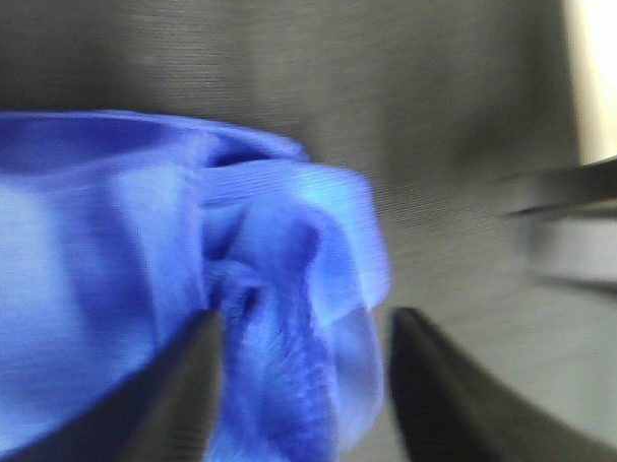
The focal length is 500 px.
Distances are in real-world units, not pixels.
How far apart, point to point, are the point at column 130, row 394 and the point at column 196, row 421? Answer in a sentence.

That's roughly 1 inch.

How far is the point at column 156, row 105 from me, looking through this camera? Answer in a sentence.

The point at column 156, row 105 sits about 7 inches away.

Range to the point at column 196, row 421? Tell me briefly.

4 inches or so.

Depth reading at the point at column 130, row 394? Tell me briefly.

Around 3 inches.

